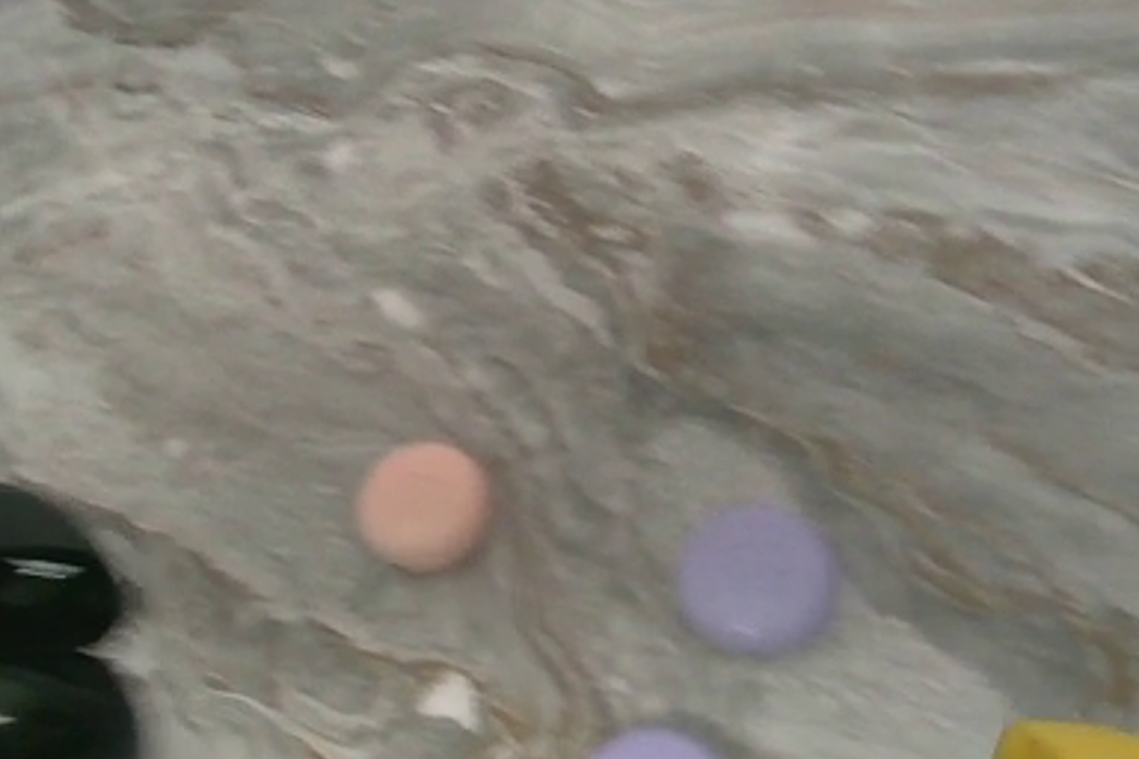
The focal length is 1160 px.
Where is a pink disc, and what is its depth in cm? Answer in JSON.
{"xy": [422, 505], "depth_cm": 42.0}
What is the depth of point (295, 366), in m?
0.509
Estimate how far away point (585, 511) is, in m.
0.415
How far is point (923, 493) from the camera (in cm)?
37.4
